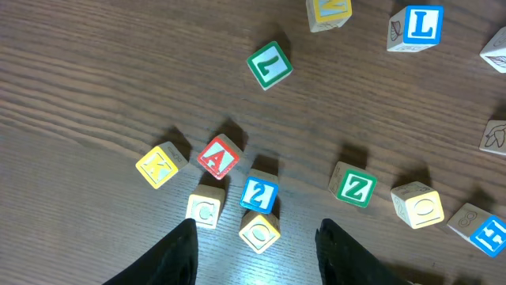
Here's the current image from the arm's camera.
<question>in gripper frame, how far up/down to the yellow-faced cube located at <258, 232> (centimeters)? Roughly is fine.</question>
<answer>11cm down</answer>
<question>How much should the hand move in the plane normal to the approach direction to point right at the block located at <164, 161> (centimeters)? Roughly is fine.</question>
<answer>8cm left / 5cm down</answer>
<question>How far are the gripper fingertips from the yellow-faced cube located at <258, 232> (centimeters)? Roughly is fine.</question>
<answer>15cm</answer>
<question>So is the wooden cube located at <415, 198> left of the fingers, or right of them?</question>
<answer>Right</answer>
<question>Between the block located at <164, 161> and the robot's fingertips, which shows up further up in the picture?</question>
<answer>The block located at <164, 161></answer>
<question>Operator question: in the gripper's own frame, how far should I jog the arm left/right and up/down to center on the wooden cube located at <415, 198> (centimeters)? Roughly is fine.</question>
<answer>14cm right / 7cm down</answer>
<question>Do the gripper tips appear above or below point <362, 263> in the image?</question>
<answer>Above</answer>
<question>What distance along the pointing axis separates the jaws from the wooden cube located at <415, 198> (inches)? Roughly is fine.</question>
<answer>4in</answer>
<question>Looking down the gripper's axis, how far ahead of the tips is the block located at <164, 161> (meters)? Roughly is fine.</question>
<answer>0.13m</answer>
